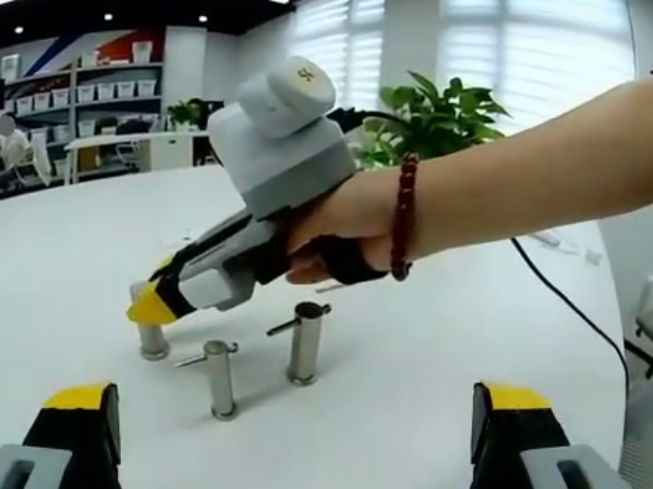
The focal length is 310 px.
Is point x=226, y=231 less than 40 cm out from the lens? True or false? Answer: true
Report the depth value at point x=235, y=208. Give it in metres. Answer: 0.59 m
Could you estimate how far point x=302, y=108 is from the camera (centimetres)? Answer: 14 cm
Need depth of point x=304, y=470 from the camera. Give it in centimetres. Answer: 15 cm
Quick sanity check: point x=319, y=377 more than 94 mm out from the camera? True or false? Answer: true
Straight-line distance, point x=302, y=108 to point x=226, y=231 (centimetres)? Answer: 11 cm
